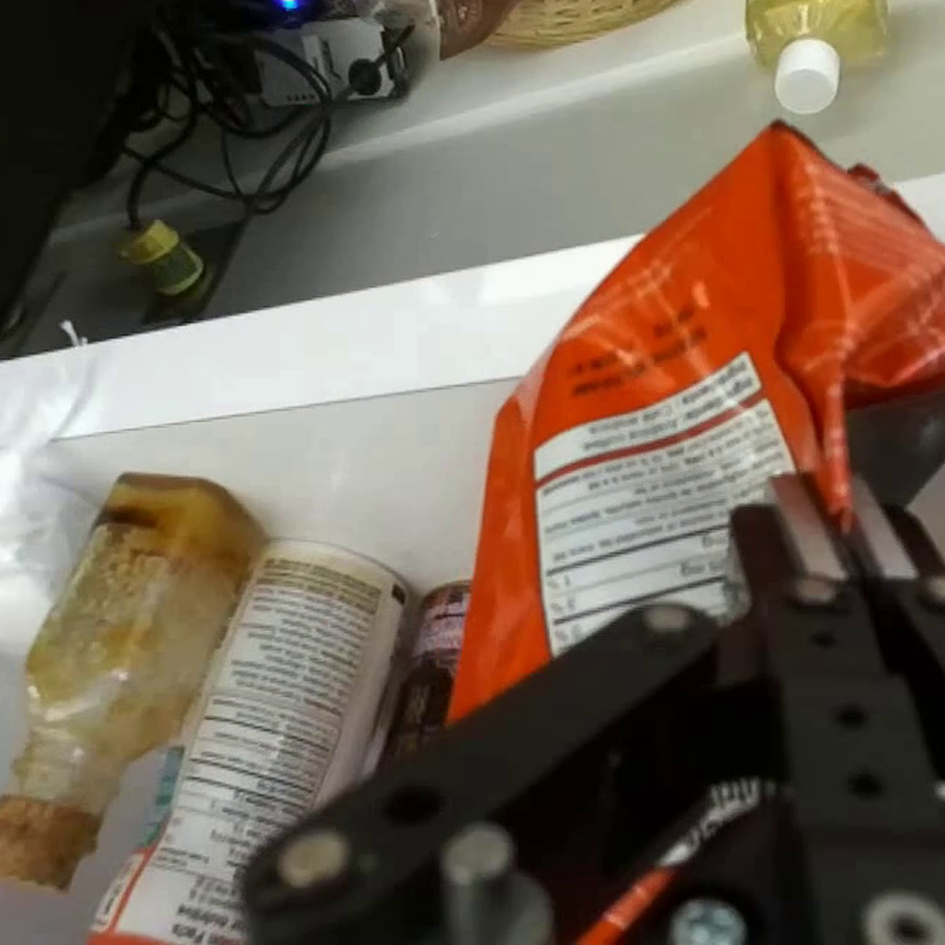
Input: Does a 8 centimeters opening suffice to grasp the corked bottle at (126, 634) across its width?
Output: Yes.
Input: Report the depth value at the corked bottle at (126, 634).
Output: 30.9 centimeters.
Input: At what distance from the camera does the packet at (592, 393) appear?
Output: 18.4 centimeters.
